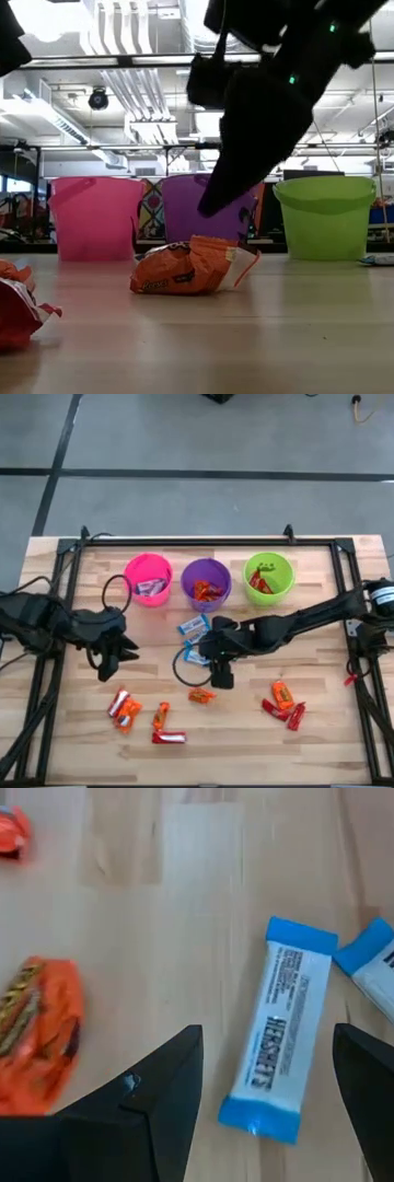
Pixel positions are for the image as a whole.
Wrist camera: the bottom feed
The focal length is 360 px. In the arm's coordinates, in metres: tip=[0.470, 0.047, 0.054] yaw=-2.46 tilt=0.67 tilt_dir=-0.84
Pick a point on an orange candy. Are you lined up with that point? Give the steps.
Orange candy: pixel (27, 1034)
Where the gripper would land, going straight down: (270, 1060)
Offset right in the image ≈ -0.094 m
Offset up in the image ≈ 0.007 m
Image right, in the arm's axes = (cos(yaw), sin(yaw)) = (cos(-2.46), sin(-2.46)) = (-0.777, -0.630)
Image up, in the arm's axes = (-sin(yaw), cos(yaw)) = (0.630, -0.777)
Move = offset right · image right + offset up · image up = -0.094 · (-0.777, -0.630) + 0.007 · (0.630, -0.777) = (0.077, 0.054) m
Goal = tip + move = (0.470, 0.047) + (0.077, 0.054) = (0.547, 0.101) m
Distance to move = √(0.077² + 0.054²) = 0.094 m
Lined up (within 0.02 m)? 0.094 ≥ 0.02, so no
